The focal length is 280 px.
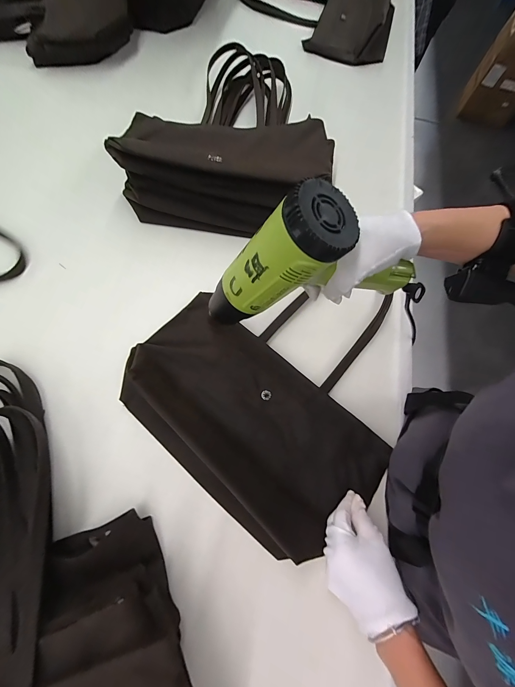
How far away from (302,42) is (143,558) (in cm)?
118.9

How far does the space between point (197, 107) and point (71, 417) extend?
73.7 centimetres

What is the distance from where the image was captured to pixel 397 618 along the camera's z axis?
296 millimetres

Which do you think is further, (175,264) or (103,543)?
(175,264)

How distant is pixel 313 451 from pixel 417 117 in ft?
7.693

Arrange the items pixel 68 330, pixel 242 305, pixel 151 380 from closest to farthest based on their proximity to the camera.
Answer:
pixel 242 305 < pixel 151 380 < pixel 68 330

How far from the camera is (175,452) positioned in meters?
0.424

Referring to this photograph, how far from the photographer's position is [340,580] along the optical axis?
12.88 inches

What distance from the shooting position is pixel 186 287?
538 mm

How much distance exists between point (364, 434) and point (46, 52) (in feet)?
3.656

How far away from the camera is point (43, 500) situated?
1.217 ft

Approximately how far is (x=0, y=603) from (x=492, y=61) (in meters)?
2.743

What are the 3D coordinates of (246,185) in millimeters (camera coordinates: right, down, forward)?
(-19, -277, 482)

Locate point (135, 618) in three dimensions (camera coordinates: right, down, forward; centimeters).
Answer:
(-12.4, 27.7, 28.4)

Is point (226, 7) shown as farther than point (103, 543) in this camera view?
Yes

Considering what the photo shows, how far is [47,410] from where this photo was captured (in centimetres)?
43.4

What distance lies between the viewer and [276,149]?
52.3cm

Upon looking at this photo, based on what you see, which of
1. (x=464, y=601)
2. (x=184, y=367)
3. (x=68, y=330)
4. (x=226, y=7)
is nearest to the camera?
(x=464, y=601)

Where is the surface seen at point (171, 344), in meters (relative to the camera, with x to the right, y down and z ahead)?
(-0.142, 0.002, 0.457)

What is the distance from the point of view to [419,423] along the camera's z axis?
0.409 metres

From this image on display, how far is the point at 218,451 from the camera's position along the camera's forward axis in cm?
39.5

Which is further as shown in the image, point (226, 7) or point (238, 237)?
point (226, 7)

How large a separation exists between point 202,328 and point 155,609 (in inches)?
13.70
